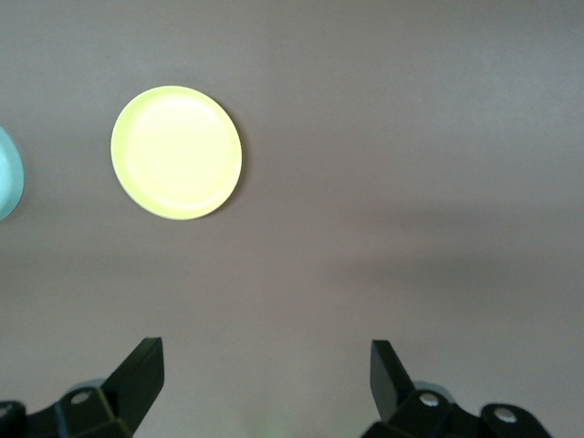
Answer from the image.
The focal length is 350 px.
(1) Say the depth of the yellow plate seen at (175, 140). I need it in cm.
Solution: 50.2 cm
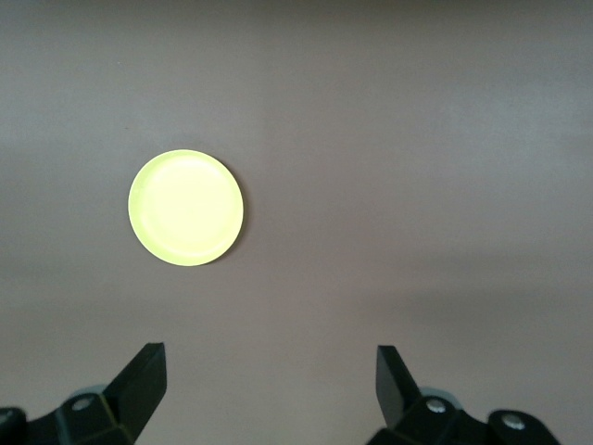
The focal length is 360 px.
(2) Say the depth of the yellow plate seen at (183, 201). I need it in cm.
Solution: 57.8 cm
